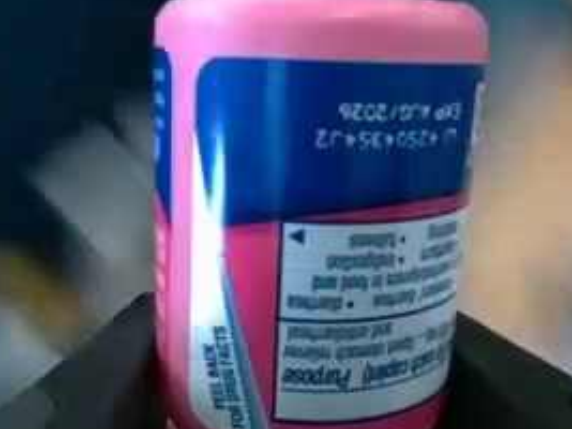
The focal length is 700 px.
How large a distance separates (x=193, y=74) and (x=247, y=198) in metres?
0.013

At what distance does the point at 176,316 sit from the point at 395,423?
2.6 cm

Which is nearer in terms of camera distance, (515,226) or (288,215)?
(288,215)

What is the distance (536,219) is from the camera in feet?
1.702

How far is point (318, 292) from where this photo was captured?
0.070 meters

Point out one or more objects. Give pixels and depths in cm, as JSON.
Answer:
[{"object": "pink bottle", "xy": [322, 243], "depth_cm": 6.9}]

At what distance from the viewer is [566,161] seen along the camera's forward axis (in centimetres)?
55.4

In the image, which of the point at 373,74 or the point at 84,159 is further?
the point at 84,159

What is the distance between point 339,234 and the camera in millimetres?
69

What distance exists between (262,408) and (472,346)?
2.9 cm

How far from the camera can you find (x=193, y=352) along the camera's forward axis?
7.6 centimetres

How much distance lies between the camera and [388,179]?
0.069m

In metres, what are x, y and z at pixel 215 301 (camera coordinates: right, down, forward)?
(-0.008, 0.009, 0.073)

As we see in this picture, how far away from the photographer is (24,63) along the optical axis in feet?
1.433

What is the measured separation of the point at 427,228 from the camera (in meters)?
0.073

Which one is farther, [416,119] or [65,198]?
[65,198]

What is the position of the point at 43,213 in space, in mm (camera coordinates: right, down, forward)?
(-173, -1, 482)

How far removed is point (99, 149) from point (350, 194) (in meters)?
0.462
